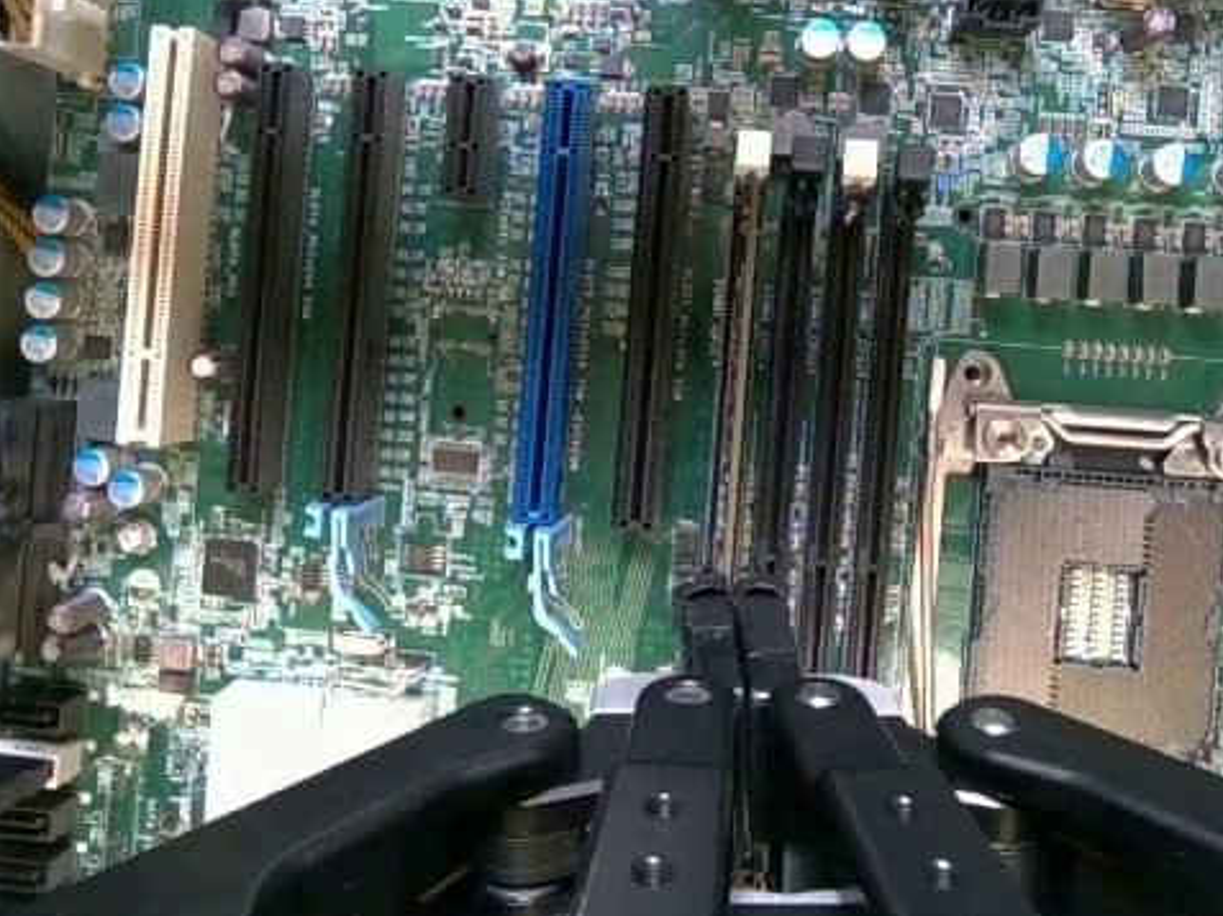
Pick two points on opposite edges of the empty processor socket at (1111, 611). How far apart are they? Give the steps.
True size ≈ 4.7 cm
Edges: (984, 602), (1216, 620)
Size in the image = √((1216 - 984)² + (620 - 602)²) = 233 px
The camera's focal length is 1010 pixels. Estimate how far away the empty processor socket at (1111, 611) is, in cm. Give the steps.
Depth = focal length · true size / size in the image = 1010 · 4.7 / 233 = 20.4 cm
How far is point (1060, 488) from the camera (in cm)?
20.5
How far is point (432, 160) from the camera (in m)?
0.217
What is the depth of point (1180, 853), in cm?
8.4
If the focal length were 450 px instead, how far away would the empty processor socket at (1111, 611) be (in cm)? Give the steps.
Depth = focal length · true size / size in the image = 450 · 4.7 / 233 = 9.1 cm
